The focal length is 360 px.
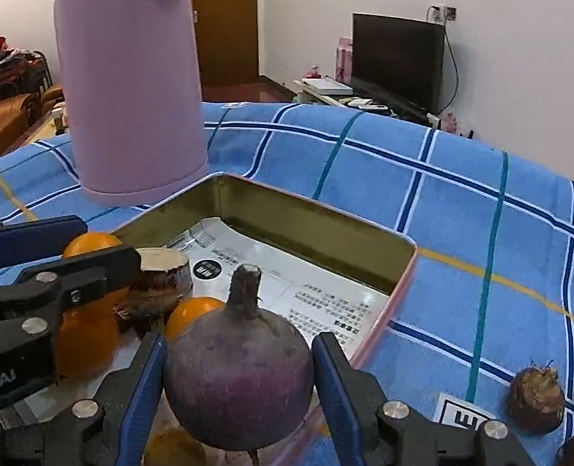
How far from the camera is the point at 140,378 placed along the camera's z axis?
8.4cm

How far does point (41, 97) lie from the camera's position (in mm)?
2682

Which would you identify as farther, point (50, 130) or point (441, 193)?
point (50, 130)

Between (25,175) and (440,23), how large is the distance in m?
1.79

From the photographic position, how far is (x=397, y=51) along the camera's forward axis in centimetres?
161.7

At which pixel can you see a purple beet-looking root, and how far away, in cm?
(240,391), 8.7 cm

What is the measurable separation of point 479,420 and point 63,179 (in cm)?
41.7

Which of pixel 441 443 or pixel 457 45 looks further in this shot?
pixel 457 45

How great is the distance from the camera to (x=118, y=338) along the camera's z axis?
0.17 meters

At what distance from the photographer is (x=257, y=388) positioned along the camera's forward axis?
8.8cm

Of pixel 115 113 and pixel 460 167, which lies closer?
pixel 115 113

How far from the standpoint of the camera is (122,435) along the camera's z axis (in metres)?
0.06

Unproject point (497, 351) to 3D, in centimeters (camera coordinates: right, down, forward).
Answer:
(13.2, 7.0, 18.2)

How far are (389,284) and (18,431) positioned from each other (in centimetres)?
19.7

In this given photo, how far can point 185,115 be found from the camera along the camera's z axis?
294 mm

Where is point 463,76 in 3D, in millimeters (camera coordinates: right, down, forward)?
(848, -728, 1400)

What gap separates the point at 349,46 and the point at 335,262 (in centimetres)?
224.7

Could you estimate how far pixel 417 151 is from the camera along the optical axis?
301 millimetres
